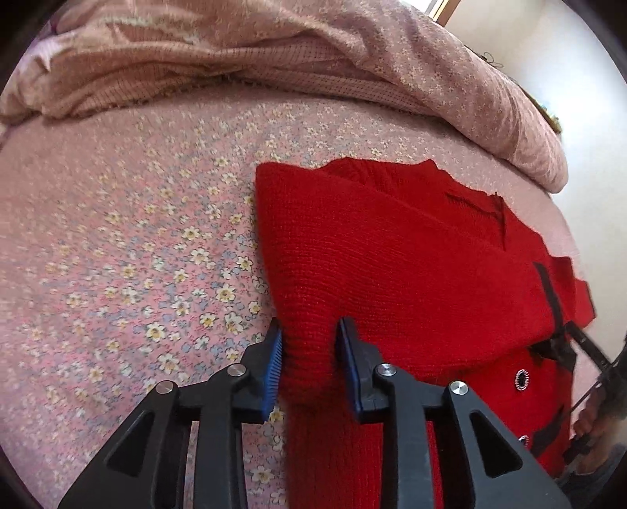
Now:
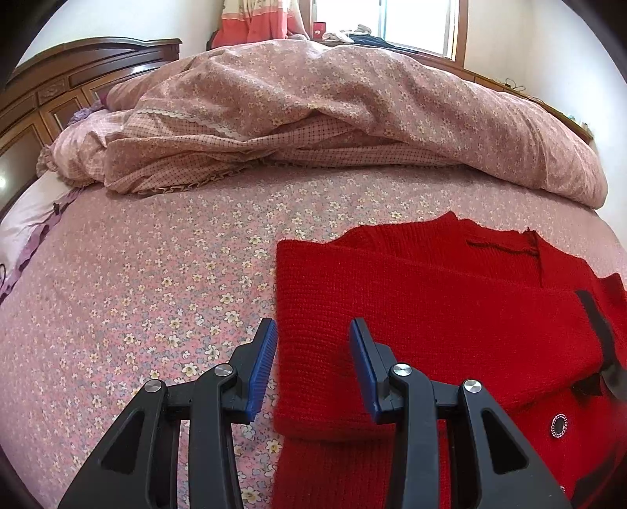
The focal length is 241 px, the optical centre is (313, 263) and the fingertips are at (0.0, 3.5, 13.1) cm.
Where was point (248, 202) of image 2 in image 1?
[213, 119]
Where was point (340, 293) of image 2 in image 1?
[341, 227]
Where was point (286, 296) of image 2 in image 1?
[277, 229]
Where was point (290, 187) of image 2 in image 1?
[262, 106]
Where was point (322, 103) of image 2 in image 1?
[319, 25]
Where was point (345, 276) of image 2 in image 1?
[344, 209]
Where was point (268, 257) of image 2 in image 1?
[239, 182]
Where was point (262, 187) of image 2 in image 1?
[228, 104]
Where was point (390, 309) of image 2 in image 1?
[387, 251]
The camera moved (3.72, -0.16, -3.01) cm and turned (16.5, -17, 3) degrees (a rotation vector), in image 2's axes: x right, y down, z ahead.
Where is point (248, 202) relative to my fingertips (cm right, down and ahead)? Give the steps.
Match in image 1: (213, 119)
Lens distortion: too large to triangulate
Depth by eye ≈ 26.7 cm
Right of the camera ≈ -7.6 cm
Down from the camera ≈ -7.0 cm
Offset = (right, down, depth) − fingertips = (-7.6, -7.0, 26.7) − (0.0, 3.5, 13.1) = (-7.6, -10.5, 13.6) cm
If I closed now, would that point be between the fingertips? no
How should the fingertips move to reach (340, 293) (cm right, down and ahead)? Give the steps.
Match in image 1: (341, 227)
Lens distortion: small
Corrected for the turn = (341, 227) rotated by (-16.5, 17, -3) degrees = (418, 294)
Shift in x = 418 − 340 = 78 px
Pixels from centre = 418 − 313 = 105 px
Depth = (focal length × move right − pixels from centre × move ahead) ÷ shift = (241 × 3.72 − 105 × (-3.01)) ÷ 78 = (896.52 − (-316.05)) ÷ 78 = 1212.57 ÷ 78 = 15.5 cm
Right of the camera = (x − centre x) × depth ÷ focal length = (340 − 313) × 15.5 ÷ 241 = 1.7 cm
Down from the camera = (y − centre y) × depth ÷ focal length = (293 − 263) × 15.5 ÷ 241 = 1.9 cm
Offset = (right, down, depth) − fingertips = (1.7, 1.9, 15.5) − (0.0, 3.5, 13.1) = (1.7, -1.6, 2.4) cm
If I closed now, would that point be between the fingertips? no
